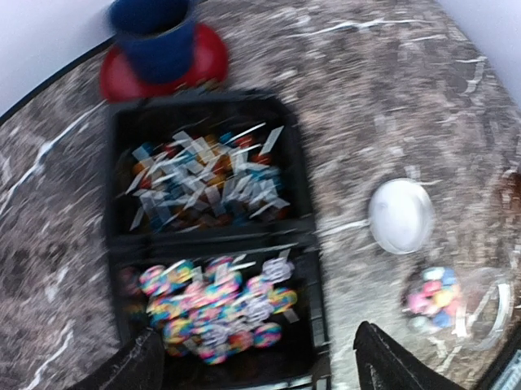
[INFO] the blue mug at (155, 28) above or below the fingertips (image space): above
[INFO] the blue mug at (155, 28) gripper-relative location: left by 4.5 inches, up by 6.0 inches, forward by 9.8 inches
